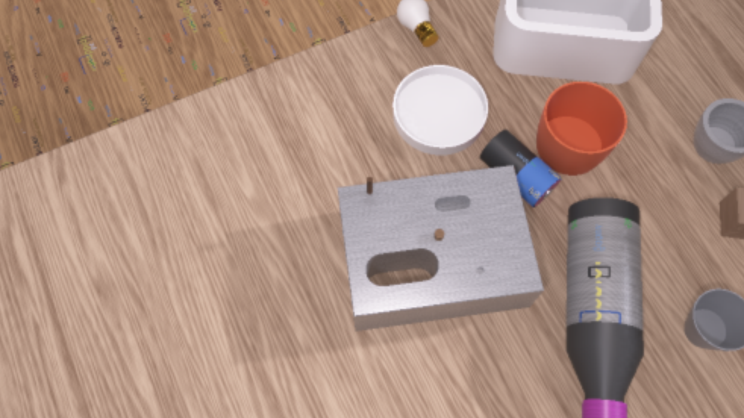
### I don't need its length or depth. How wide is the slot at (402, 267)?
Approximately 0.025 meters

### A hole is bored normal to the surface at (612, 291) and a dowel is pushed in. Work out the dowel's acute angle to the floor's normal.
Approximately 3 deg

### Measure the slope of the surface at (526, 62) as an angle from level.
Approximately 90 deg

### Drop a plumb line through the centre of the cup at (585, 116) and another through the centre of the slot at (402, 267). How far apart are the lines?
Approximately 0.194 meters

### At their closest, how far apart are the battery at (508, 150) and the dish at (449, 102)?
Approximately 0.016 meters

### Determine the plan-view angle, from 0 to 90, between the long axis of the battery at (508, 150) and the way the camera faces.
Approximately 43 deg

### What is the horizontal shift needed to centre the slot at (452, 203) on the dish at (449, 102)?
Approximately 0.106 meters

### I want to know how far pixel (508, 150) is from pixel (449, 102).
Approximately 0.082 meters

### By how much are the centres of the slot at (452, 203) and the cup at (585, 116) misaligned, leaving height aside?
Approximately 0.132 meters

